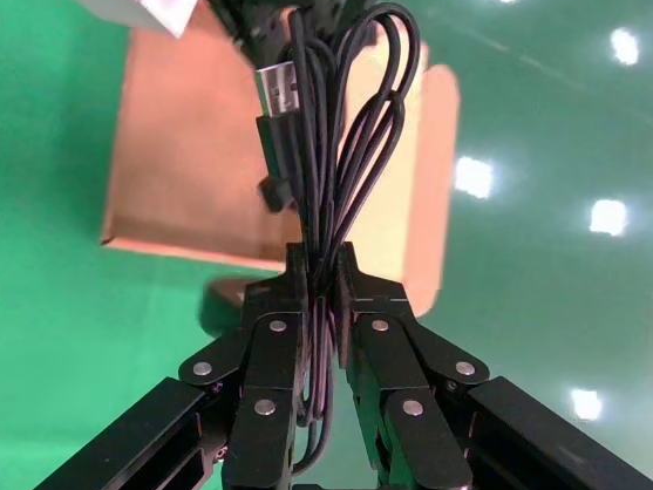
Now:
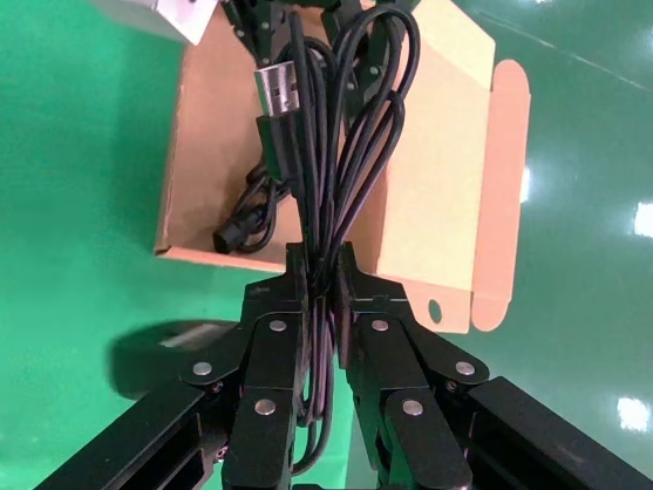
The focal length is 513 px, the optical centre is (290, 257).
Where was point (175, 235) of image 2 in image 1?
[119, 226]
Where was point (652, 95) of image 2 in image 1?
[599, 99]
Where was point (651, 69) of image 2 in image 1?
[599, 74]
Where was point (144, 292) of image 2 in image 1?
[90, 281]
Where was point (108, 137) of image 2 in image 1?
[55, 132]
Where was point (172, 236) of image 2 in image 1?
[116, 227]
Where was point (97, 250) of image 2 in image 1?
[43, 240]
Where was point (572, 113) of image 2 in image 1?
[519, 114]
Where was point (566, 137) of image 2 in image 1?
[513, 138]
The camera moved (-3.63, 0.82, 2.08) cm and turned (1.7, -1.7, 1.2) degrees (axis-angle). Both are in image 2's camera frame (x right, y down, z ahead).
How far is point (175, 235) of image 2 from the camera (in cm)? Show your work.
In image 1: (119, 226)
Lens distortion: small
Without the rotation = (119, 226) rotated by (-1.7, 1.7, -1.2) degrees = (136, 245)
Shift in x = 136 - 175 = -39 px
Pixels from centre = 136 - 290 = -154 px
Depth = (focal length * move right - pixels from centre * move ahead) / shift = (513 * (-3.63) - (-154) * 2.08) / (-39) = (-1862.19 - (-320.32)) / (-39) = -1541.87 / (-39) = 39.5 cm
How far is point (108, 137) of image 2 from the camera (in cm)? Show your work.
In image 1: (55, 132)
Lens distortion: small
Without the rotation = (55, 132) rotated by (-1.7, 1.7, -1.2) degrees = (72, 154)
Shift in x = 72 - 108 = -36 px
Pixels from centre = 72 - 290 = -218 px
Depth = (focal length * move right - pixels from centre * move ahead) / shift = (513 * (-3.63) - (-218) * 2.08) / (-36) = (-1862.19 - (-453.44)) / (-36) = -1408.75 / (-36) = 39.1 cm
